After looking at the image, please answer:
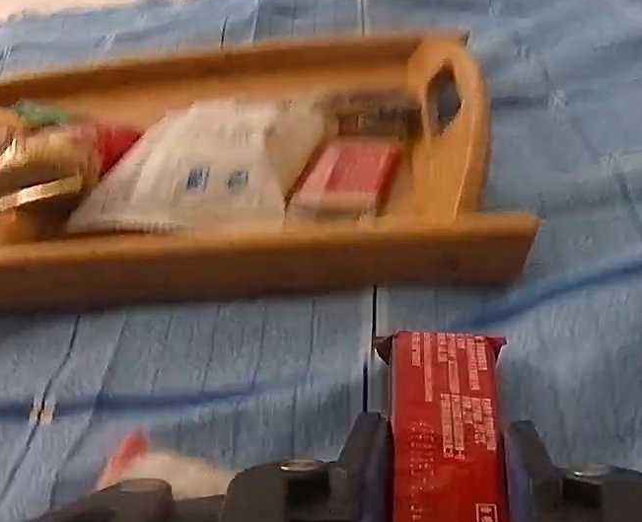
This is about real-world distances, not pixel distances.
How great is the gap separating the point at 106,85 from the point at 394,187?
264mm

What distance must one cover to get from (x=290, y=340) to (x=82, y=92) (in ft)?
1.059

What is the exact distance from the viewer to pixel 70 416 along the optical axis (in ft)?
0.730

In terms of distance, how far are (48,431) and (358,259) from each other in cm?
11.9

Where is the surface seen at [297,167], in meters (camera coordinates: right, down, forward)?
(-0.010, -0.039, 0.309)

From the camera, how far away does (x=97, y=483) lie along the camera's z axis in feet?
0.641

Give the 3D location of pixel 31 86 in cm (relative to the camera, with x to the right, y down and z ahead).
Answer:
(-21.1, -12.2, 48.9)

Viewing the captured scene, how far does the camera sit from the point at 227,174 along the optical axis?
29.3 centimetres

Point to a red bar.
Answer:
(447, 446)

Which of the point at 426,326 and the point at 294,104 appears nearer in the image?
the point at 426,326

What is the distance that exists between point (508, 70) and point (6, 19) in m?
0.687

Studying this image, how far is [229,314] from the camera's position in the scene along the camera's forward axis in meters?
0.255

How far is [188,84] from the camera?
467 mm

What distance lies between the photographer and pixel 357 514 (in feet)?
0.300

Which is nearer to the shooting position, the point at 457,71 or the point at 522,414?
the point at 522,414

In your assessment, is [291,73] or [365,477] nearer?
[365,477]

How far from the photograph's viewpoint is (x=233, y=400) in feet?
0.723

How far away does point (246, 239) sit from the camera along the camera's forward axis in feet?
0.846
